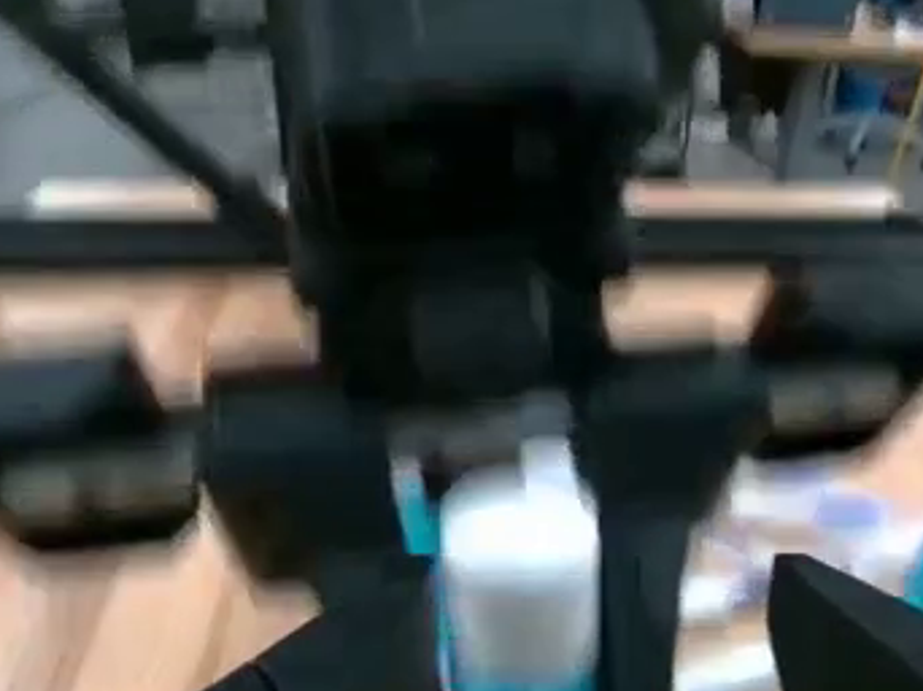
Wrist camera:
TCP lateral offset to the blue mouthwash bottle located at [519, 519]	Left: 11 millimetres
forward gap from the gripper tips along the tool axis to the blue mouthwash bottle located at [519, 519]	9 millimetres
